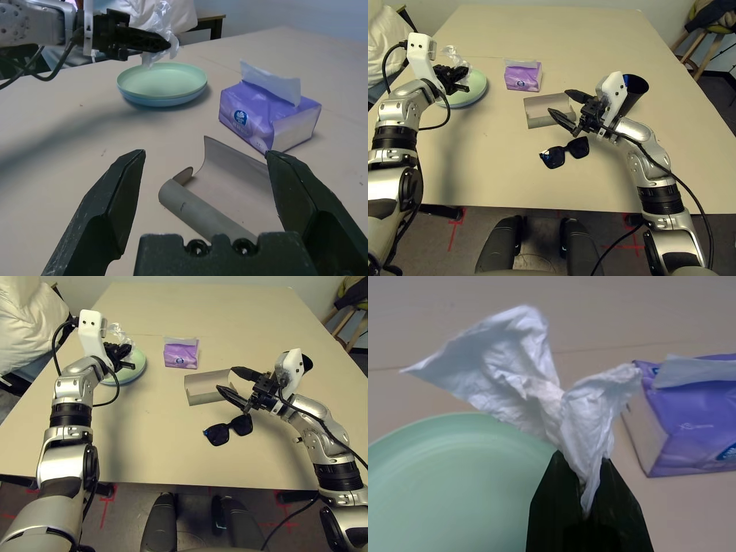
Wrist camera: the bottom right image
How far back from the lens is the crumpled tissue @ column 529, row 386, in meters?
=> 0.088 m
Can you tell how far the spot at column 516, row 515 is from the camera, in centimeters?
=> 21.9 cm
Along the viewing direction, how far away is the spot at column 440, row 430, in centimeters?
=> 26.6 cm
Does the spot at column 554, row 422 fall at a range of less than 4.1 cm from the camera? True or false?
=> false
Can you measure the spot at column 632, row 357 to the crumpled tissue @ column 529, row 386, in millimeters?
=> 325 mm
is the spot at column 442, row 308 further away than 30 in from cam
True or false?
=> false
